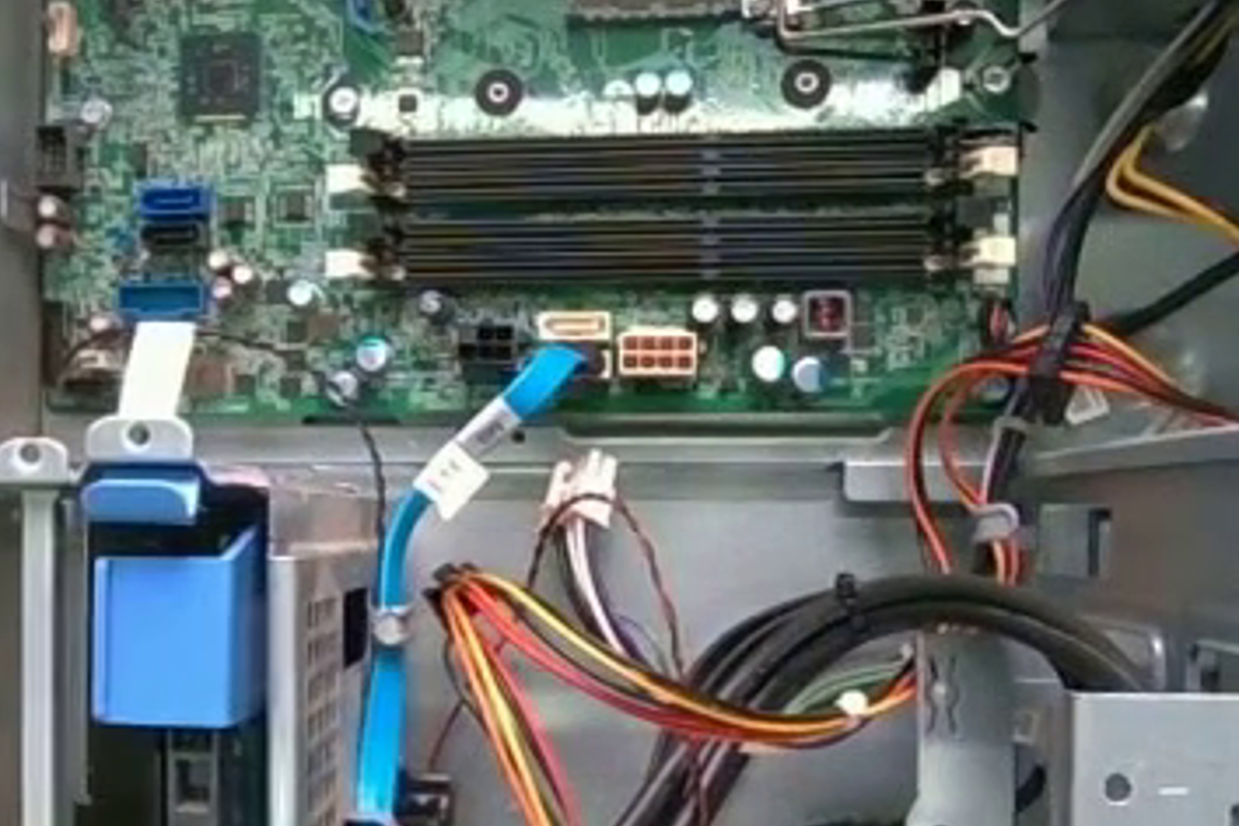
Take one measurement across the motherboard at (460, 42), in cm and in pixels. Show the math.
Actual span ≈ 24.8 cm
Endpoints: (47, 42), (1030, 42)
Span in pixels = 1030 − 47 = 983 px
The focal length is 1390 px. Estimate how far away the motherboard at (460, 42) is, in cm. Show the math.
Distance from the camera = focal length × actual span ÷ span in pixels = 1390 × 24.8 ÷ 983 = 35.1 cm
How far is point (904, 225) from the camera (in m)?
0.332
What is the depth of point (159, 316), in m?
0.360
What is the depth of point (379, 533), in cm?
30.5
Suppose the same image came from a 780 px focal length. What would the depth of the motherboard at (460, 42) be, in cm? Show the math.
Distance from the camera = focal length × actual span ÷ span in pixels = 780 × 24.8 ÷ 983 = 19.7 cm
